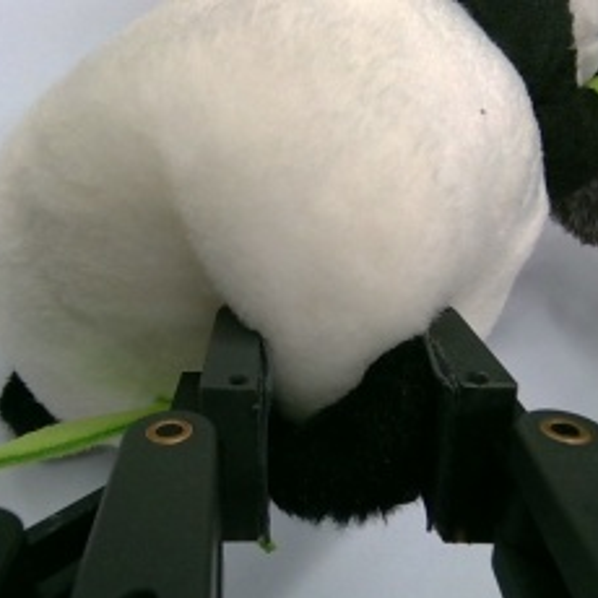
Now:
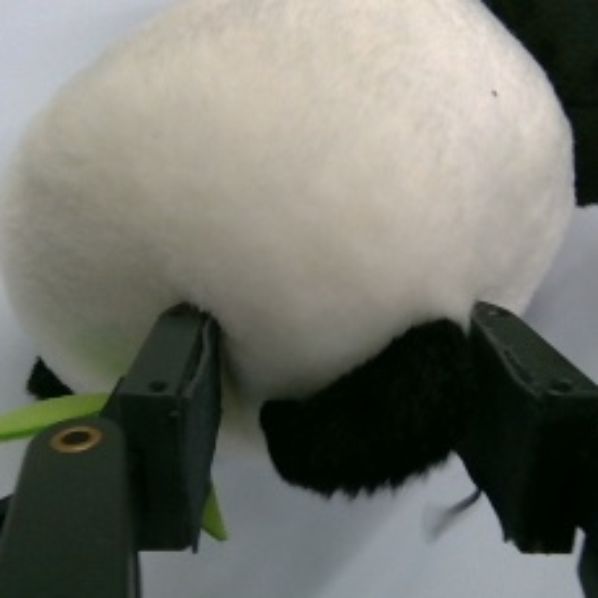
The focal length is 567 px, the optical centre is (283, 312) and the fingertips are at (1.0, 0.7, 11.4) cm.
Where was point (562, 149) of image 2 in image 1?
[534, 166]
